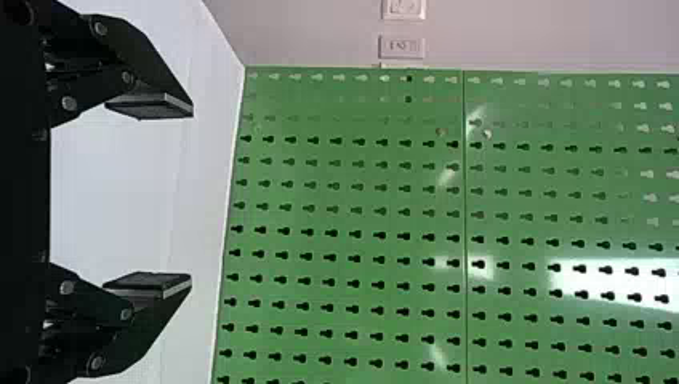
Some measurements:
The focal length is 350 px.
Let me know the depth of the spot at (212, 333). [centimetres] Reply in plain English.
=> The range from the camera to the spot at (212, 333) is 69.2 cm.
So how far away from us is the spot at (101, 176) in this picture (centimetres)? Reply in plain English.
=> From the viewpoint of this photo, the spot at (101, 176) is 39.8 cm away.
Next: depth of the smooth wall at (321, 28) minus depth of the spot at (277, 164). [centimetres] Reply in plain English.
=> Relative to the spot at (277, 164), the smooth wall at (321, 28) is further back by 21.5 cm.
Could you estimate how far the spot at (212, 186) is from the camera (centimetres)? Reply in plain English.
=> From the lens, the spot at (212, 186) is about 67.1 cm away.
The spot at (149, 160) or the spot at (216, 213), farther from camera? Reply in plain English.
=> Of the spot at (149, 160) and the spot at (216, 213), the camera is farther from the spot at (216, 213).
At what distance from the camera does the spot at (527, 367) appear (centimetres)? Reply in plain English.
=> The spot at (527, 367) is at a depth of 66.2 cm.
